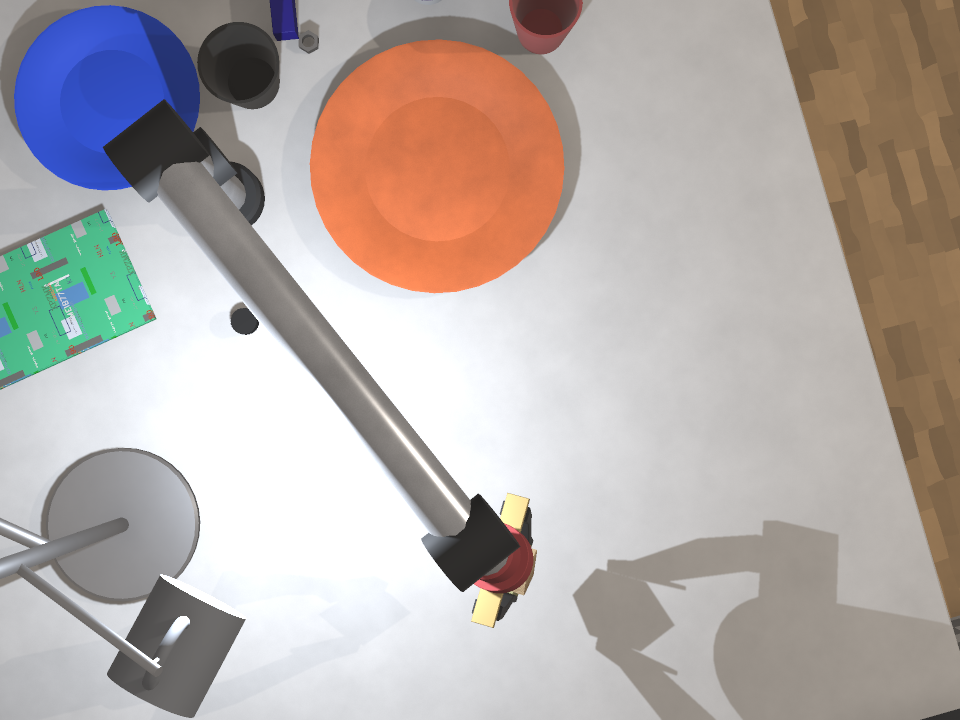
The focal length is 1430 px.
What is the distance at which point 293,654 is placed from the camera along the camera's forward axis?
57.02 inches

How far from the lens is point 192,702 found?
1.113 meters

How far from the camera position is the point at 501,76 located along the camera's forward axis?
1.445 m

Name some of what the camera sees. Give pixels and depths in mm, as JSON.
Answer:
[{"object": "cap", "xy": [244, 321], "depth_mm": 1440}, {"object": "nut", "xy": [311, 48], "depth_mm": 1453}]

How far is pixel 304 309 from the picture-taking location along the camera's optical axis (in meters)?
1.055

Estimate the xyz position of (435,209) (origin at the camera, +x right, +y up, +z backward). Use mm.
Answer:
(-45, 153, -1455)

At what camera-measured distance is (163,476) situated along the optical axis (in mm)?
1439

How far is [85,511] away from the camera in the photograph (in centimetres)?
143.8

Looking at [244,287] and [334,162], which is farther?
[334,162]

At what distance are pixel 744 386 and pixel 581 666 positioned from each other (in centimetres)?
32.9

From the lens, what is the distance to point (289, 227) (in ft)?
4.787

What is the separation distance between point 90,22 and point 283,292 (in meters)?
0.552

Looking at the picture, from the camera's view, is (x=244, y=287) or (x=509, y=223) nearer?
(x=244, y=287)

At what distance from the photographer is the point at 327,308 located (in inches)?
57.36

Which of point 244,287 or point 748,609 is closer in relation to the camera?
point 244,287

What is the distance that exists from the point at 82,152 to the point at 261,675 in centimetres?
56.1

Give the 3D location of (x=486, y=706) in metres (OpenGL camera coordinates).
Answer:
(0.007, -0.351, -1.447)

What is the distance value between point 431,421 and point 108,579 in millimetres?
361
